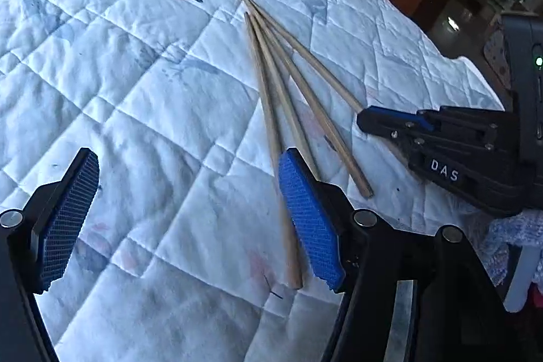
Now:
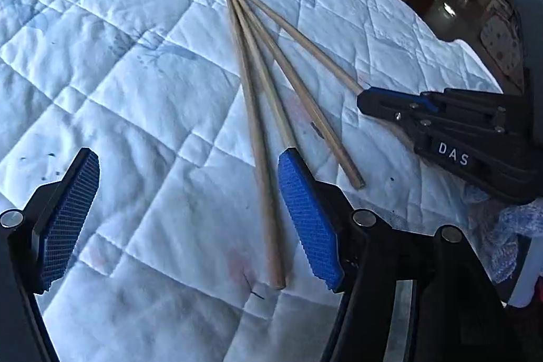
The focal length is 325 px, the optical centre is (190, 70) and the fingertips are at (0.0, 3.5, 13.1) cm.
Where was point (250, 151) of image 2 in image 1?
[269, 162]
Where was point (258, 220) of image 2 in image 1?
[277, 226]
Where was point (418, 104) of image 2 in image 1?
[414, 123]
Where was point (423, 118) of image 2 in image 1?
[418, 136]
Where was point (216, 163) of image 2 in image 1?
[239, 172]
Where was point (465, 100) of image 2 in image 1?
[461, 117]
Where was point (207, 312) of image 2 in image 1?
[231, 311]
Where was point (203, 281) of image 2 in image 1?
[227, 282]
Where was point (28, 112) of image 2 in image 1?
[59, 121]
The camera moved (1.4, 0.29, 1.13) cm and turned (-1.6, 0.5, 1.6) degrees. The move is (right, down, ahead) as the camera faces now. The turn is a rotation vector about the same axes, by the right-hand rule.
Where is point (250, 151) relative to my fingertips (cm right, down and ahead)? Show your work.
In image 1: (269, 162)
Lens distortion: too large to triangulate
Depth ~ 18.4 cm
Right of the camera ~ 3.5 cm
Down from the camera ~ 4.8 cm
From the fingertips = (right, down, depth) - fingertips = (3.5, 4.8, 18.4) - (0.0, 3.5, 13.1) = (3.5, 1.3, 5.3) cm
Between the fingers? no
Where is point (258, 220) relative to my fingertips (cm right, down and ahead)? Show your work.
In image 1: (277, 226)
Lens distortion: too large to triangulate
Depth ~ 15.3 cm
Right of the camera ~ 3.5 cm
Down from the camera ~ 7.8 cm
From the fingertips = (right, down, depth) - fingertips = (3.5, 7.8, 15.3) - (0.0, 3.5, 13.1) = (3.5, 4.3, 2.2) cm
Between the fingers? no
